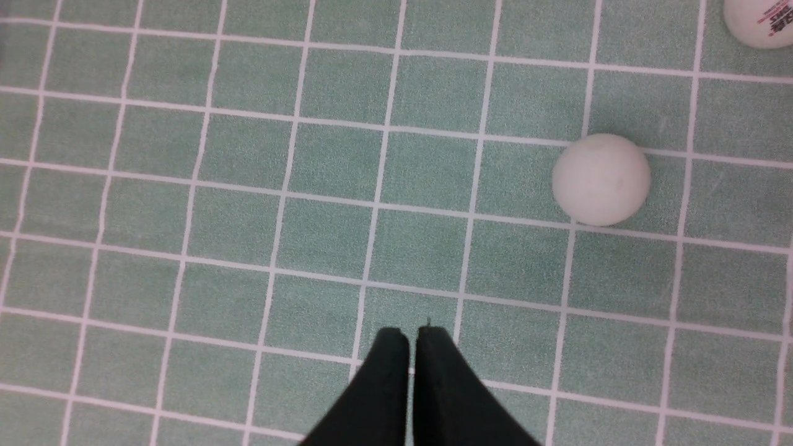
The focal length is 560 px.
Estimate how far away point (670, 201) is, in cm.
26.1
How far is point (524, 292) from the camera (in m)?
0.264
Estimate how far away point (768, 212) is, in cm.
25.5
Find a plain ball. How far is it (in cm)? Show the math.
Location: (601, 169)
Opposite edges: (601, 134), (601, 225)
Apparent size = 225 - 134 = 91 px
Real size ≈ 3.9 cm
Depth = focal length * real size / apparent size = 560 * 3.9 / 91 = 24.0 cm
